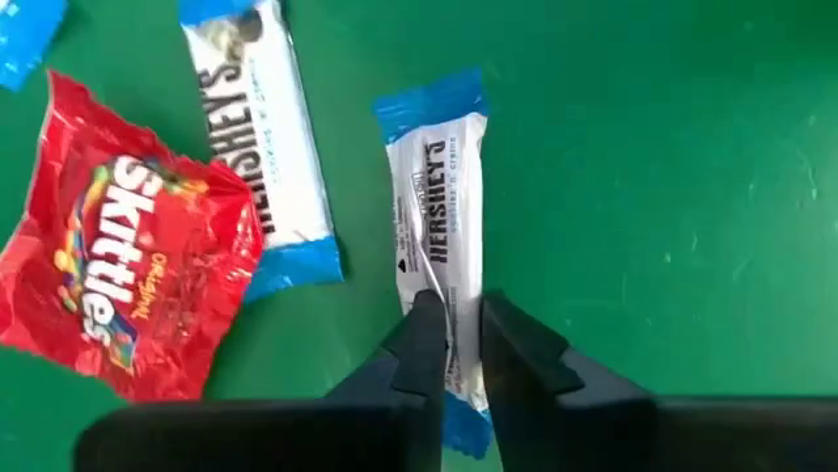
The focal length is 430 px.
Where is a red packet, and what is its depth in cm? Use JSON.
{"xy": [128, 257], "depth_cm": 11.3}
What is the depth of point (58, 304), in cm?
11.7
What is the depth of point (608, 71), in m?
0.127
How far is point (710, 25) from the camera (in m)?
0.126
